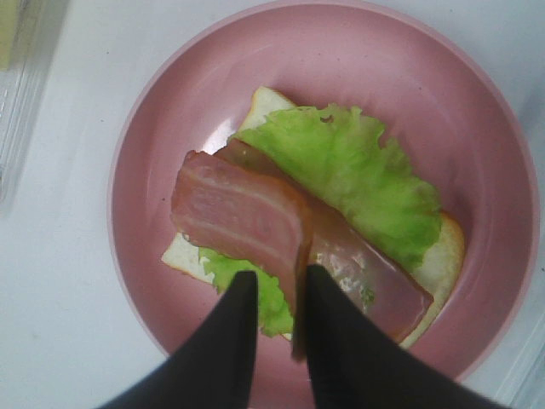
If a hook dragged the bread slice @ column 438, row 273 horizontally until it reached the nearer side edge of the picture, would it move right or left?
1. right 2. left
1
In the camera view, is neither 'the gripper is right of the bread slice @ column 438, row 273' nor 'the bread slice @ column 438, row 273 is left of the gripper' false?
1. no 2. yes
1
